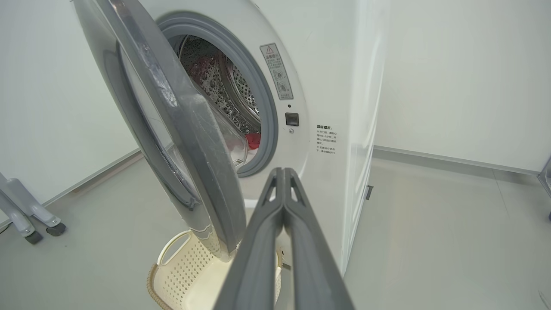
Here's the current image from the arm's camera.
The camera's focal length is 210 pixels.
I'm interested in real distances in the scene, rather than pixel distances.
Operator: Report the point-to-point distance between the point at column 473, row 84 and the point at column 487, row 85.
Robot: 35 millimetres
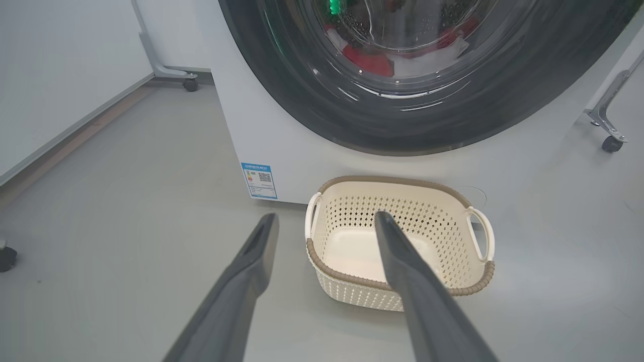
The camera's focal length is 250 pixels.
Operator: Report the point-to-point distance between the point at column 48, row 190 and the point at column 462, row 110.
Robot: 884 millimetres
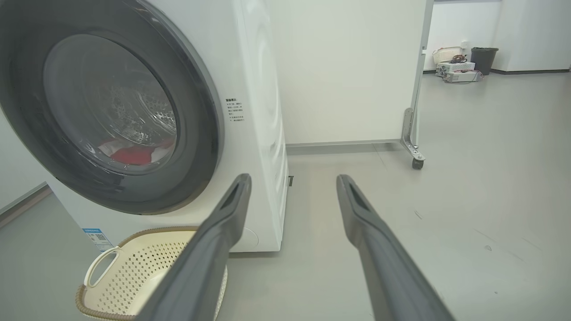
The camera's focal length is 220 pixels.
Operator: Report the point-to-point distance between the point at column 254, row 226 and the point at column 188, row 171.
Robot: 217 millimetres
